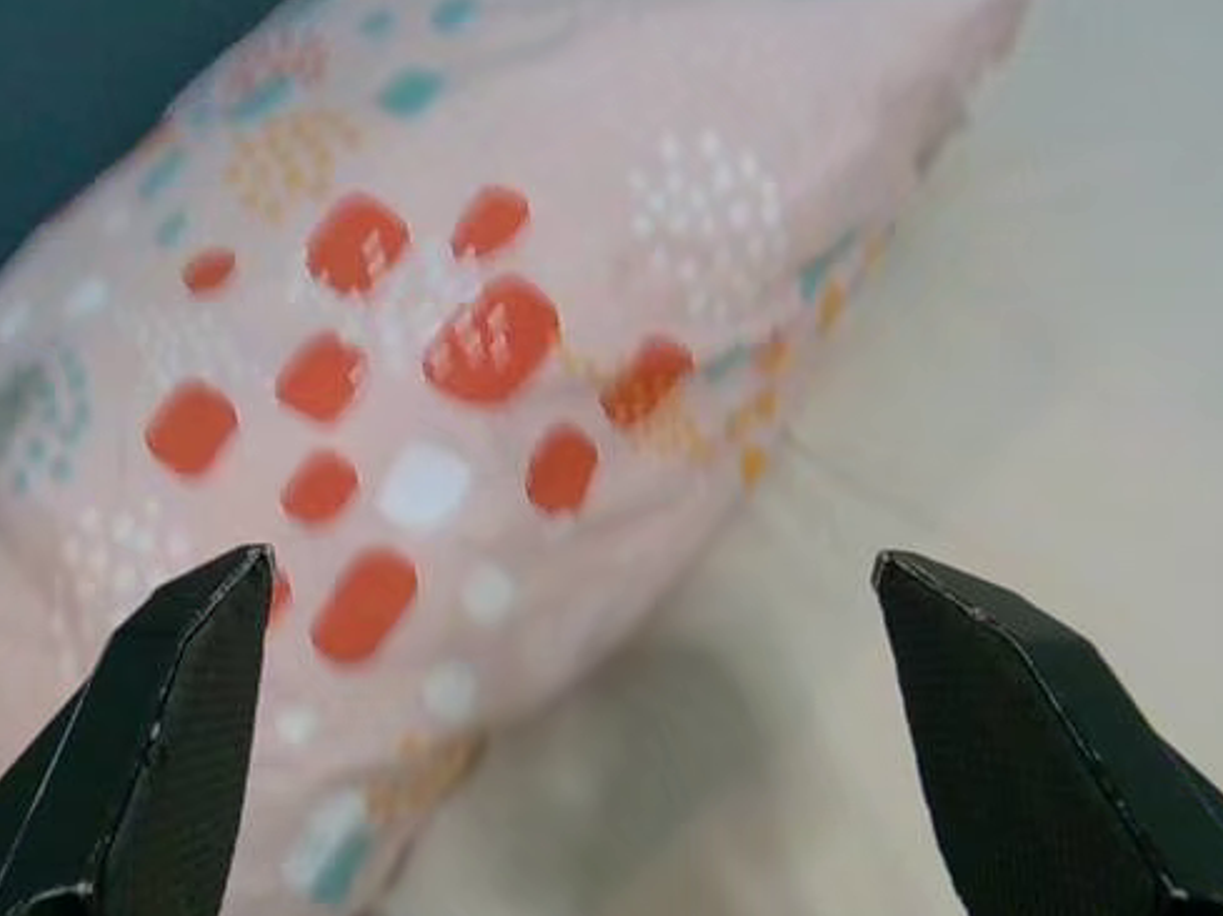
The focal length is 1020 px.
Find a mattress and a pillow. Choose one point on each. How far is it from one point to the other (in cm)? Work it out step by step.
Mattress: at (686, 869), depth: about 34.4 cm
Pillow: at (441, 306), depth: about 33.2 cm
Gap in the image plane: about 20.7 cm
Depth gap = 34.4 - 33.2 = 1.2 cm
Straight-line distance = sqrt(gap in the image plane^2 + depth gap^2) = sqrt(20.7^2 + 1.2^2) = 20.7 cm
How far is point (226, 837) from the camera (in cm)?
9.1
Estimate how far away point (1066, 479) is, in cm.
36.6
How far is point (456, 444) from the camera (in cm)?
32.0
